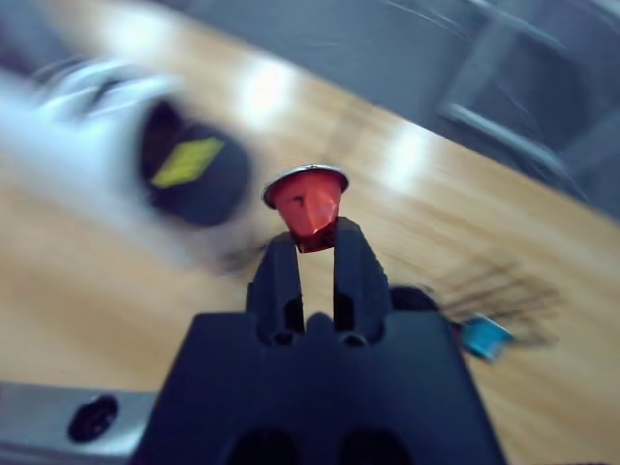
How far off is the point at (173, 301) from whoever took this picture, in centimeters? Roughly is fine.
35 cm.
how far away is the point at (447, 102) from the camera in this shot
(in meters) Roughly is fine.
1.72 m.
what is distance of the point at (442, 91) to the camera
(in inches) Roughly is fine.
70 in.
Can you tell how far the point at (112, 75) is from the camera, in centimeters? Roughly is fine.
19 cm.
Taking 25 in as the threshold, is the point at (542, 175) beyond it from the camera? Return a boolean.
True
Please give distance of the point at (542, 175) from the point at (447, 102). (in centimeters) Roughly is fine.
68 cm.
